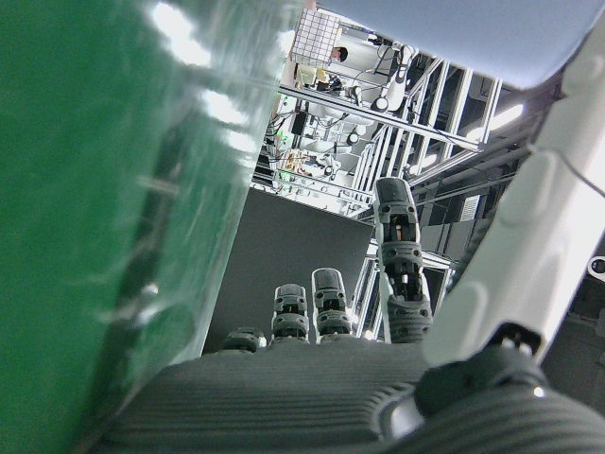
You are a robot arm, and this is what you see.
I want to know how far the blue cup near x=472, y=33 is from the point at x=75, y=423. (in inches)
Best guess: 6 inches.
Is the blue cup near x=472, y=33 further away from the camera than the point at x=95, y=68?
yes
Depth of the point at x=317, y=370 from the viewer, in inches?
3 inches from the camera.
In this photo, does the point at x=75, y=423 lie less than 1 inch from the point the shot was taken from?
no
Compute the depth of the point at x=61, y=388 in camera coordinates. (in inches)
The depth is 3 inches.
i need the depth for the point at x=266, y=430
(in inches)
That's 3 inches.
